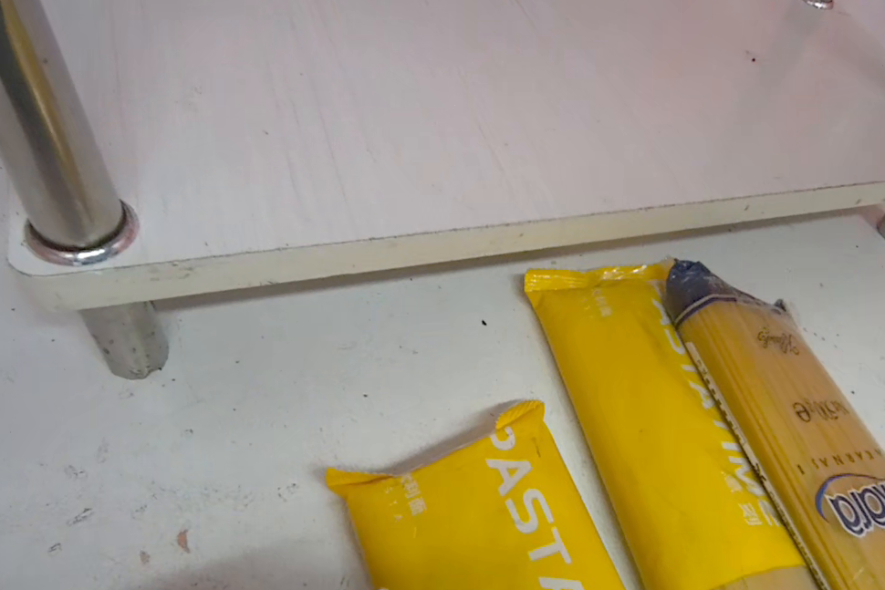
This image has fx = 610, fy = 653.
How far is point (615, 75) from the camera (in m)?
0.323
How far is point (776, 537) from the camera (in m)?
0.236
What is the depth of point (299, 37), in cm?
28.0
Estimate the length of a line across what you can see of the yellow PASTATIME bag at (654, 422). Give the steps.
Physical size ≈ 5.8 cm
Opposite edges: (592, 447), (712, 400)
Apparent size = √((712 − 592)² + (447 − 400)²) = 129 px
